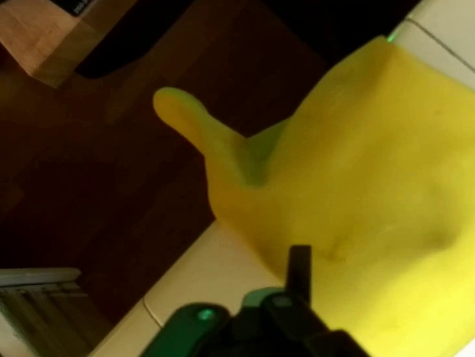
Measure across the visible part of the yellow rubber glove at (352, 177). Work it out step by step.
Actual size ≈ 9.5 cm
Edges: (268, 267), (447, 77)
Size in pixels = √((447 − 268)² + (267 − 77)²) = 261 px
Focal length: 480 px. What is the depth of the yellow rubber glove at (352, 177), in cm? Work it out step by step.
Distance = focal length × actual size / size in pixels = 480 × 9.5 / 261 = 17.5 cm
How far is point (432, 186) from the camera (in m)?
0.175
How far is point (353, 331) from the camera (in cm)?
18.9
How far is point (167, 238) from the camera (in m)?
1.146
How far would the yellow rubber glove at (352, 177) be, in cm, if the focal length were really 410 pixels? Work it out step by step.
Distance = focal length × actual size / size in pixels = 410 × 9.5 / 261 = 14.9 cm
